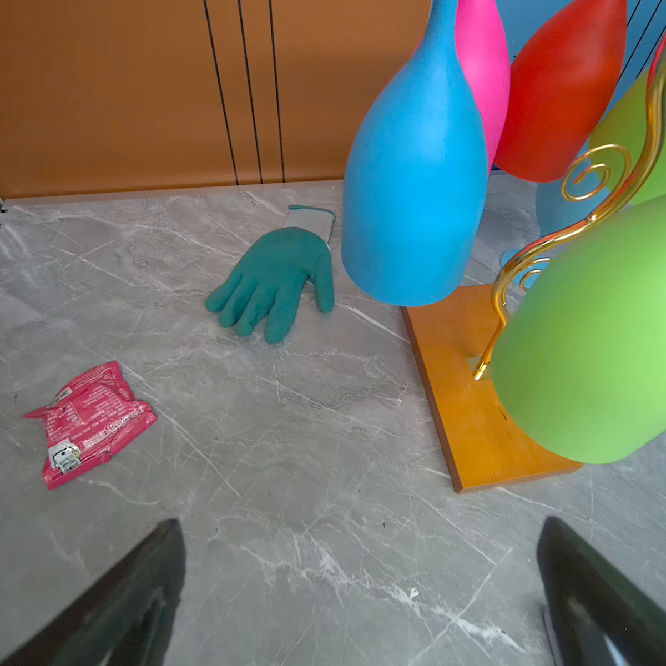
In this photo, the way the pink packet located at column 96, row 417 must go, left or right, to reach the teal glove is right.
The pink packet is the target; the vertical direction the teal glove needs to travel in the image is down.
